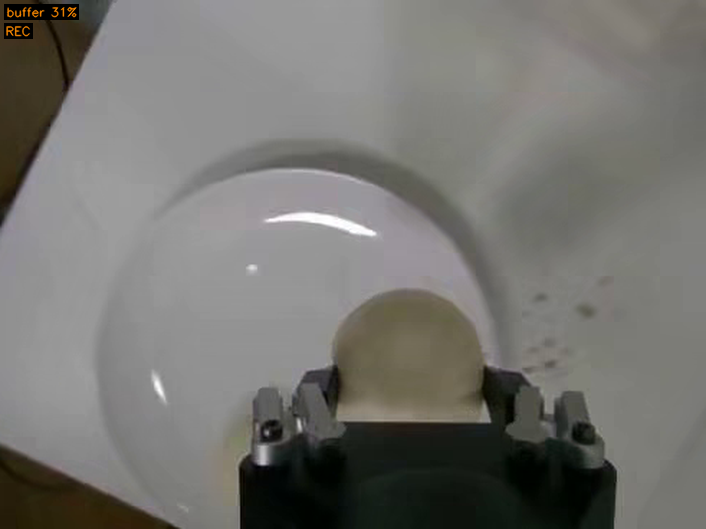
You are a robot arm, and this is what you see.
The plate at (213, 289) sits 39.0 centimetres from the camera.
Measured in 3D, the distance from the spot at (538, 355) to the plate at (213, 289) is 28.0 centimetres.
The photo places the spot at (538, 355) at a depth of 39.9 centimetres.
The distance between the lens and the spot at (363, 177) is 37.9 centimetres.
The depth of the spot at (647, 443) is 40.9 centimetres.
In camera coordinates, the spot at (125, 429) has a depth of 39.9 centimetres.
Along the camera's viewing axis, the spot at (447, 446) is 15.3 centimetres out.
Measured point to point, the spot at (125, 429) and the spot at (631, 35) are 51.9 centimetres apart.
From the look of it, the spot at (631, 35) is 35.7 centimetres from the camera.
